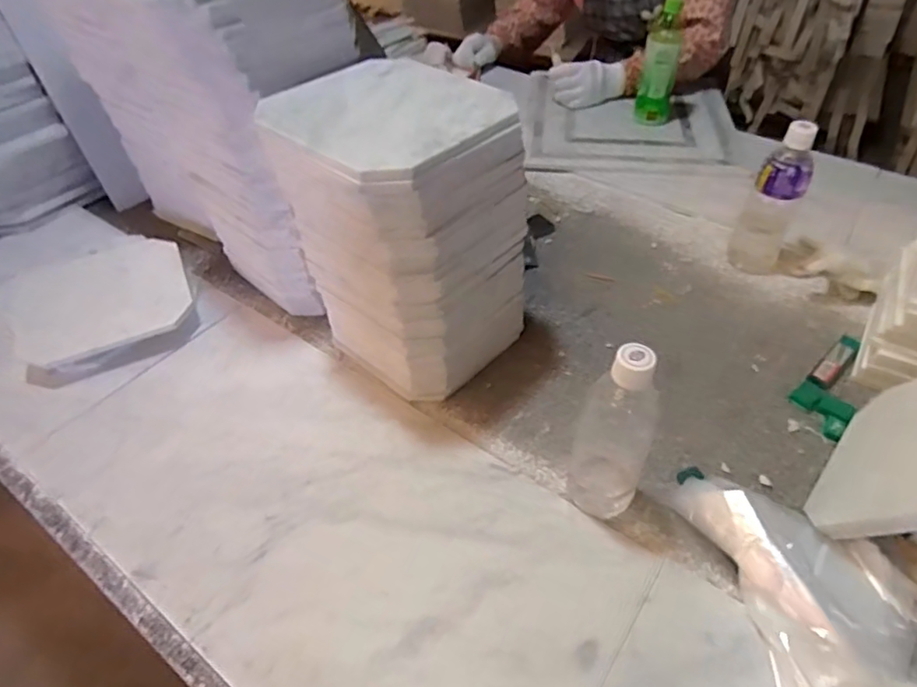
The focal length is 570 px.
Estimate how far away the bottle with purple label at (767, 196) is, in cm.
77.0
